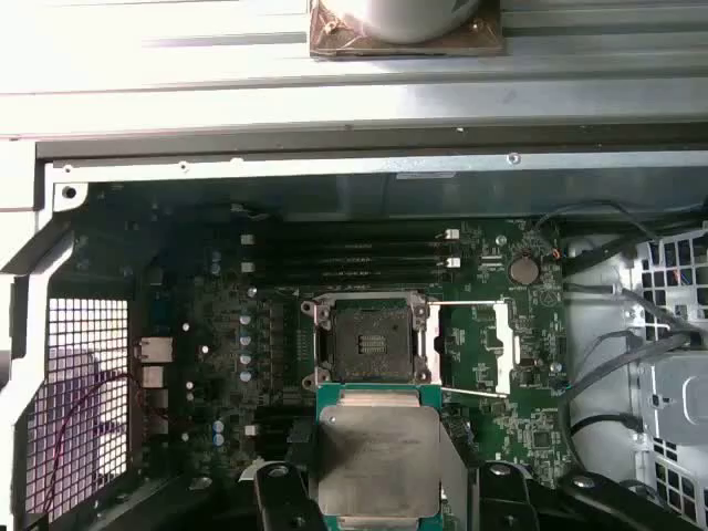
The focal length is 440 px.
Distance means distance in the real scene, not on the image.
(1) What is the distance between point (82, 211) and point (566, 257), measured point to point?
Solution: ~32.4 cm.
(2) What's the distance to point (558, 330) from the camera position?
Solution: ~32.3 cm.
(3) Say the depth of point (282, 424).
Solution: ~31.7 cm.
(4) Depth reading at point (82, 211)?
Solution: ~20.3 cm.
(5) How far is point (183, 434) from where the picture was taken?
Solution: ~31.1 cm.
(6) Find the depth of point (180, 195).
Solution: ~25.5 cm.
